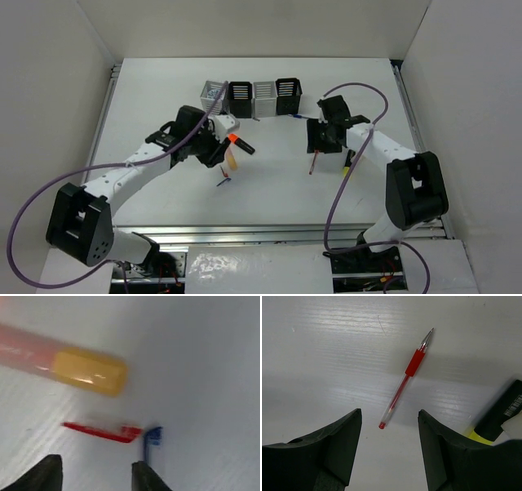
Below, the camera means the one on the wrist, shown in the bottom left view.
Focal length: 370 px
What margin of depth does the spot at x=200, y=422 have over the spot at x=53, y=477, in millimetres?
About 124 mm
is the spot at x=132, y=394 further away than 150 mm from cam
Yep
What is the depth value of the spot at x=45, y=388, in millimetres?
About 242 mm
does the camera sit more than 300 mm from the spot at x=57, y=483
Nope
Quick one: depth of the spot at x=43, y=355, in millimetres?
About 229 mm
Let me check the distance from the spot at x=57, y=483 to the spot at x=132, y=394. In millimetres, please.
About 117 mm
